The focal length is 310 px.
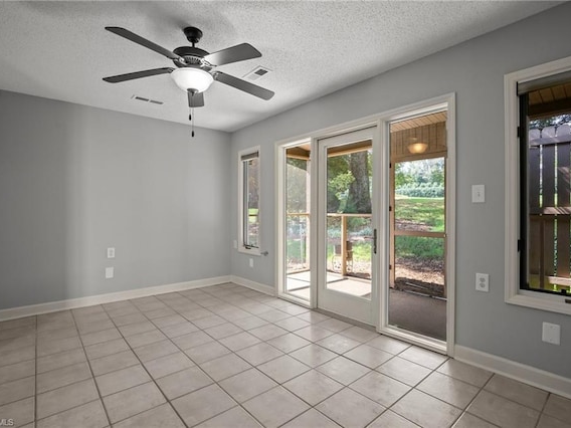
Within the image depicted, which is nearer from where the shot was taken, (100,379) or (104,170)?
(100,379)

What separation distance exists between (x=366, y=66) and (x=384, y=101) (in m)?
0.39

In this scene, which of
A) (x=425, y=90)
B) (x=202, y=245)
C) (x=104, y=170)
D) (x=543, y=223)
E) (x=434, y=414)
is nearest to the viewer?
(x=434, y=414)

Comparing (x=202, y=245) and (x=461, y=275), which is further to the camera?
(x=202, y=245)

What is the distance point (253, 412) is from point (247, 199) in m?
3.69

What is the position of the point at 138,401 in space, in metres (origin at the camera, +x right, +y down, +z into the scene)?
(-0.97, 1.24, 2.06)

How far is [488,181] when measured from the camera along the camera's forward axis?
2.38 metres

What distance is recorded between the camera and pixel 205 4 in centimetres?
210

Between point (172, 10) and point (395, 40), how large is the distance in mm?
1727

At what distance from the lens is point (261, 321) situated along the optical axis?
3538 millimetres

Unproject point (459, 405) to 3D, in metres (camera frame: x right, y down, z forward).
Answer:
(1.12, 1.23, 1.96)

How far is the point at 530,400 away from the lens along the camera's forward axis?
1.98 metres

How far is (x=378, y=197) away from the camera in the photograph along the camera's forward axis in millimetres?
3170

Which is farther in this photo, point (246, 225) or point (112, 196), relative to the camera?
point (246, 225)

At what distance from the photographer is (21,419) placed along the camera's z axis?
1884 mm

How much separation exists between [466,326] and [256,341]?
1864 millimetres

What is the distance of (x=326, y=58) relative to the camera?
2838 millimetres

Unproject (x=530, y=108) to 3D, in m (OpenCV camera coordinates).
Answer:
(1.82, -0.79, 2.24)

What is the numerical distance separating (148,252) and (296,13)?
12.6 ft

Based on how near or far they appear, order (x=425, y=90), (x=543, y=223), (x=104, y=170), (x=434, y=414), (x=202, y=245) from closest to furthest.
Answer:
(x=434, y=414) → (x=543, y=223) → (x=425, y=90) → (x=104, y=170) → (x=202, y=245)

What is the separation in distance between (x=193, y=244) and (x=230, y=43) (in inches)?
133

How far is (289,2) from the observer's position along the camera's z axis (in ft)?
6.81

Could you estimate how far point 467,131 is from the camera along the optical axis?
8.22 ft
